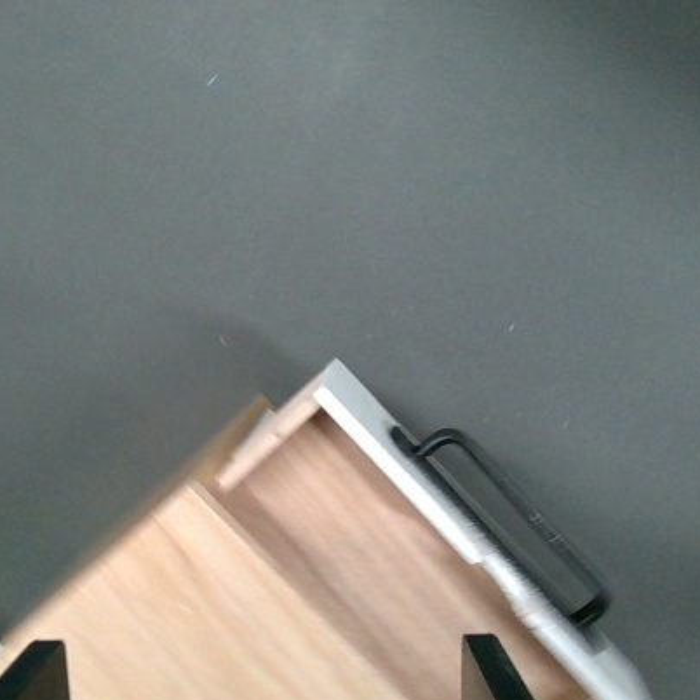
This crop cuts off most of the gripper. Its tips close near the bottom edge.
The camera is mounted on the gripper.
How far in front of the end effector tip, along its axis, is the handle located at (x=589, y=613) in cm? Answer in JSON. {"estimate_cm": 27.6}
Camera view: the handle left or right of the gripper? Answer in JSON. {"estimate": "right"}
